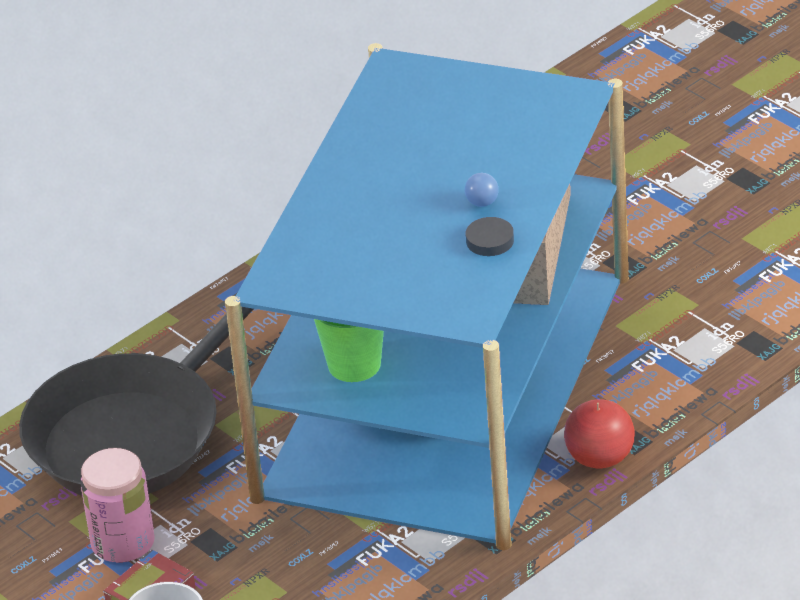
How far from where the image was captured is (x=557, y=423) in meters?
4.39

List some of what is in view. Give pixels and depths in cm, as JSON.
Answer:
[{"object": "pan", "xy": [124, 413], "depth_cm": 445.3}, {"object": "ball", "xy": [481, 189], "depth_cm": 420.0}]

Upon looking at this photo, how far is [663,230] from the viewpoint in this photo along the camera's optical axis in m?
4.66

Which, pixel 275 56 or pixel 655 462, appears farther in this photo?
pixel 275 56

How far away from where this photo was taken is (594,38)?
6.35 meters

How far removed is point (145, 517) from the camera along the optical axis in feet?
13.88

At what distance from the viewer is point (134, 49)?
641.7 centimetres

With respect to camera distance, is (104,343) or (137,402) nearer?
(137,402)

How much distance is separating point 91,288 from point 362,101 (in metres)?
1.60

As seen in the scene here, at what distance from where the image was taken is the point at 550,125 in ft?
14.23

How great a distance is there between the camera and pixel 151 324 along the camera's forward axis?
15.044ft

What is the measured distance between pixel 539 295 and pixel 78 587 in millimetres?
645

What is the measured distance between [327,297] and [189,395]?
1.272 feet

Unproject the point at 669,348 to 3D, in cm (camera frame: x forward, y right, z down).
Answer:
(448.5, 33.4, 6.0)

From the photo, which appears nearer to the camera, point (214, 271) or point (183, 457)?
point (183, 457)

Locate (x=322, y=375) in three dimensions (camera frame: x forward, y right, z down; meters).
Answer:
(4.249, -0.091, 0.089)

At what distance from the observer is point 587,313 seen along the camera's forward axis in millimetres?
4537

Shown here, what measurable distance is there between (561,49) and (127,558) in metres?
2.29
